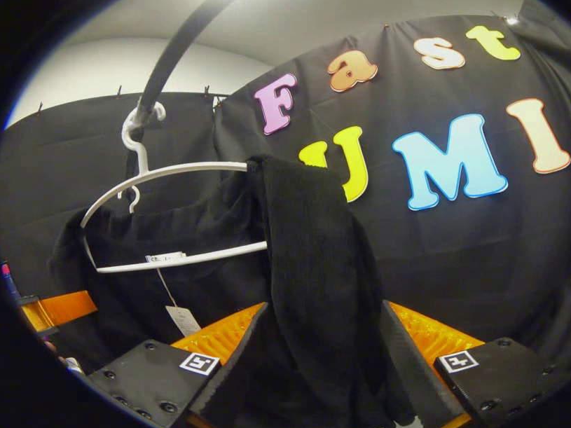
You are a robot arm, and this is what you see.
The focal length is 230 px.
How far does the camera sit from the garment at x=313, y=283 in cm? 15.7 cm
Range to the surface at x=268, y=226 in cm? 16.7 cm
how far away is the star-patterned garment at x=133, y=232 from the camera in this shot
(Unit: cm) I can't see the star-patterned garment here.
I need the actual distance from the surface at x=194, y=150 to the surface at x=433, y=108, not the on-screen one. (Unit: cm) 128.4 cm
